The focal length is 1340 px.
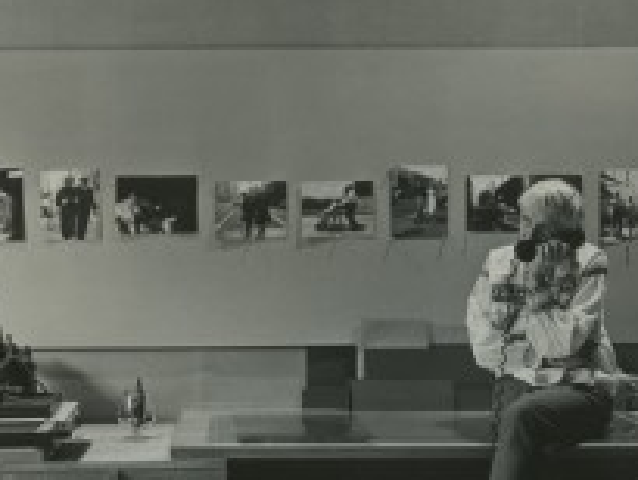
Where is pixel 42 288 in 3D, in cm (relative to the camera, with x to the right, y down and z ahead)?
(-91, 16, 435)

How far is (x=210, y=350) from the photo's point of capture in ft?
14.4

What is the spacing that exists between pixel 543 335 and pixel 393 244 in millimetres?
663

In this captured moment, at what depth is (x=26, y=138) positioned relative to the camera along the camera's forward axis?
14.3 ft

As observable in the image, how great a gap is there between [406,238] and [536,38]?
78 cm

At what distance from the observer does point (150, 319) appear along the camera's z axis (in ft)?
14.4

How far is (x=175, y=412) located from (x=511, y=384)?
111 centimetres

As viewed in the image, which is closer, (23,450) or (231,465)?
(23,450)

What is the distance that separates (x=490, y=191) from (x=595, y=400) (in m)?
0.91

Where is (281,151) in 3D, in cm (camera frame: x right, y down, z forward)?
(-12, -29, 442)

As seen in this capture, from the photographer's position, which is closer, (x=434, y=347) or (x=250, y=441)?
(x=250, y=441)

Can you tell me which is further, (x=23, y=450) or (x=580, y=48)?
(x=580, y=48)

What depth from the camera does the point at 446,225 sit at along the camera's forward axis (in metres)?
4.47

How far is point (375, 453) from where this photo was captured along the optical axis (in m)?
3.65

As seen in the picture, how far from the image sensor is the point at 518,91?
4.49m

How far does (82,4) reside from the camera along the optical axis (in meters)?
4.39

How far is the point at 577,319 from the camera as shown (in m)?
3.96

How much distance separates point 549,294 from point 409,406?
1.88 ft

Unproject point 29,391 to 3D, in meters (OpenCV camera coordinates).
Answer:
(-0.89, 0.46, 4.05)

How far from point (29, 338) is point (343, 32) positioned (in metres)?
1.44

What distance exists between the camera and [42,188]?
4362 millimetres
